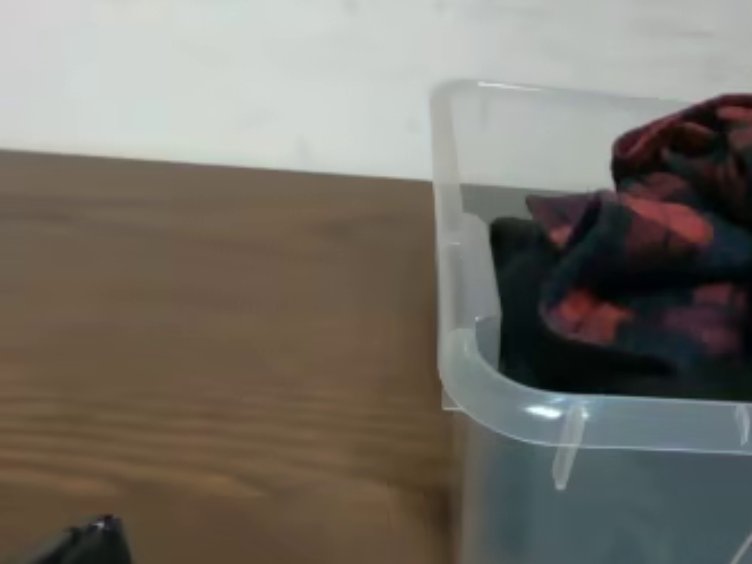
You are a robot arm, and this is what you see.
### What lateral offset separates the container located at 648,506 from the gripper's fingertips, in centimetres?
Right 5.3 centimeters

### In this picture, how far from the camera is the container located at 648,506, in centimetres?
~20.9 centimeters

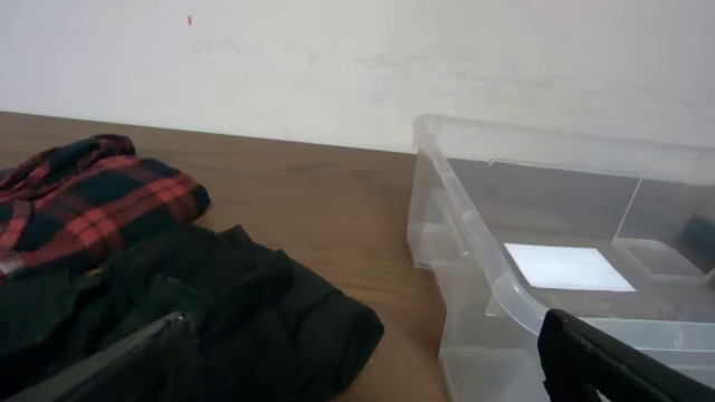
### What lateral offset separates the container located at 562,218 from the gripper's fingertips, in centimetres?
Right 25.5 centimeters

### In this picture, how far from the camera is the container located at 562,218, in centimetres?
~45.6 centimeters

